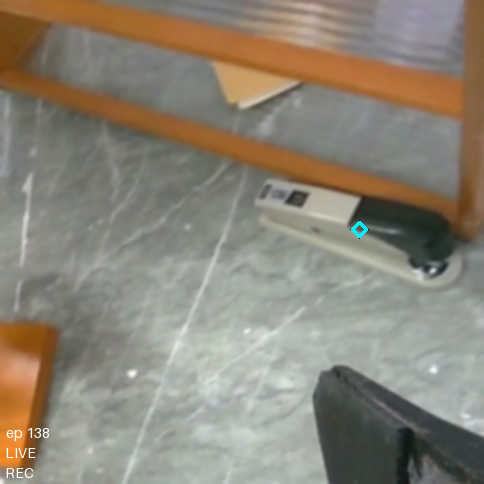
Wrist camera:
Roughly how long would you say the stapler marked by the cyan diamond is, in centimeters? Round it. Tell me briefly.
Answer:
It measures roughly 15 centimetres.
